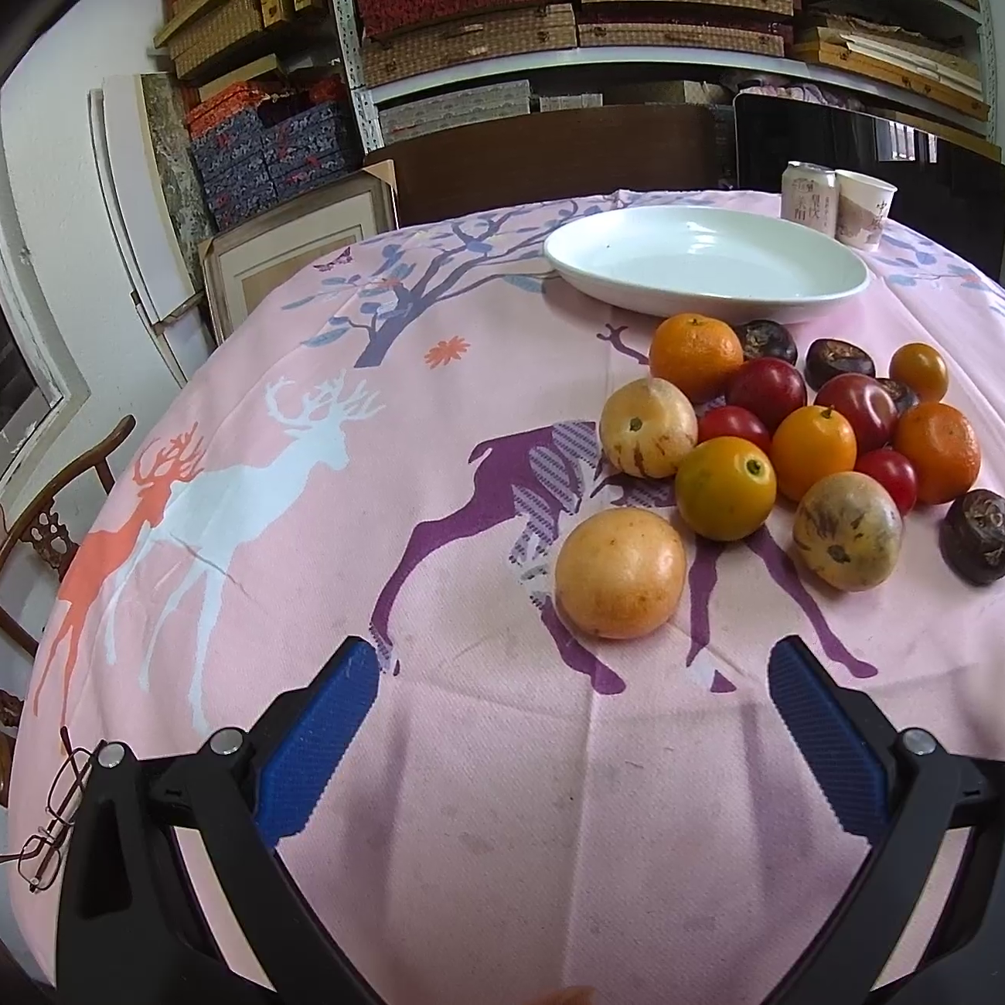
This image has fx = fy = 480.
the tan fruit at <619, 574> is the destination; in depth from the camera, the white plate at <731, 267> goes closer
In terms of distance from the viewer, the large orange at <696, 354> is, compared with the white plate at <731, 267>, closer.
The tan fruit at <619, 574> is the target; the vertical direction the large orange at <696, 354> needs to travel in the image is down.
